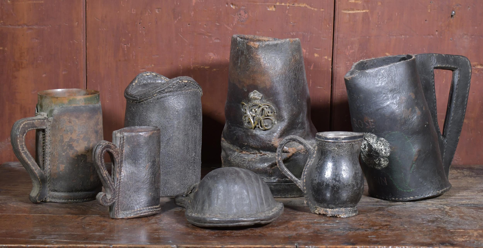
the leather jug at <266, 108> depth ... 132.8 cm
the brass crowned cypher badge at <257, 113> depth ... 132.8 cm
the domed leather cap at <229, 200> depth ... 115.2 cm
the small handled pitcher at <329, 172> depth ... 119.6 cm
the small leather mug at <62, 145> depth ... 126.1 cm
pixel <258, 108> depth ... 132.8 cm
